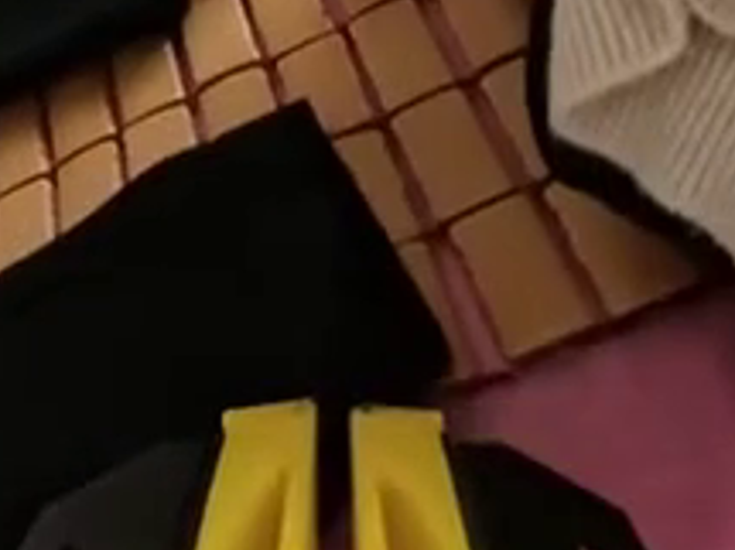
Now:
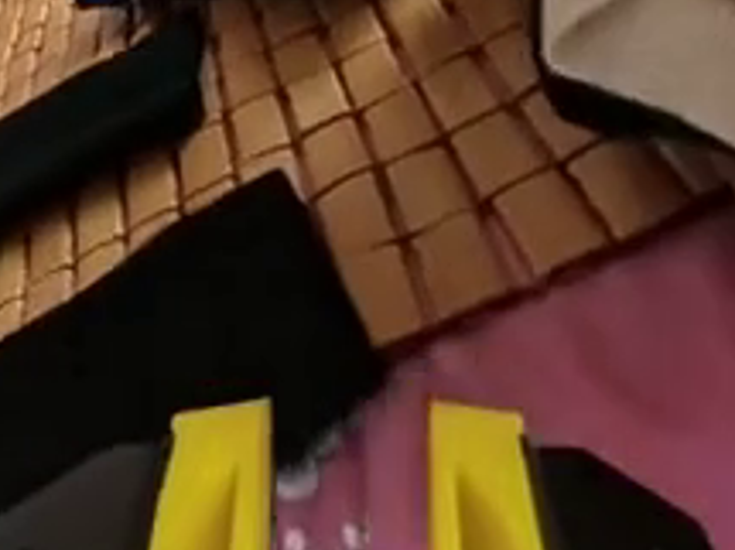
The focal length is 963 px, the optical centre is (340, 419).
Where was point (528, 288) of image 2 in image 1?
[495, 370]
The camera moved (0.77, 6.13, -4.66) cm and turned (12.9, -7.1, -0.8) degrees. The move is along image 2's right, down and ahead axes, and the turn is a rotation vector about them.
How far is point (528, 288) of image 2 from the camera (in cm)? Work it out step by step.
Same point in image 1: (495, 370)
Lens distortion: small
Corrected for the turn = (495, 370) rotated by (-12.9, 7.1, 0.8) degrees = (623, 594)
Shift in y = 594 - 288 = 306 px
Pixels from centre = 594 - 419 = 175 px
Depth = (focal length · move down - pixels from centre · move ahead) / shift = (963 · 6.13 - 175 · (-4.66)) / 306 = (5903.19 - (-815.5)) / 306 = 6718.69 / 306 = 22.0 cm
